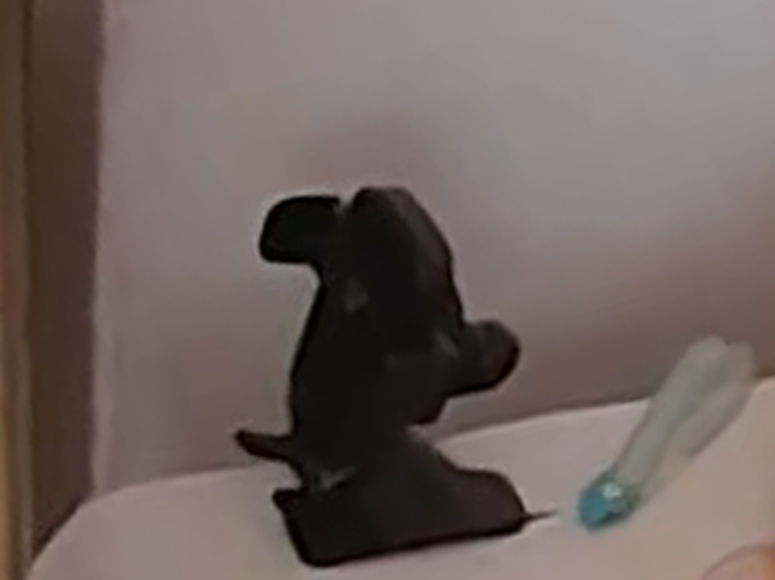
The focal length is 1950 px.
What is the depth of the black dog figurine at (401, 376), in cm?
66.7
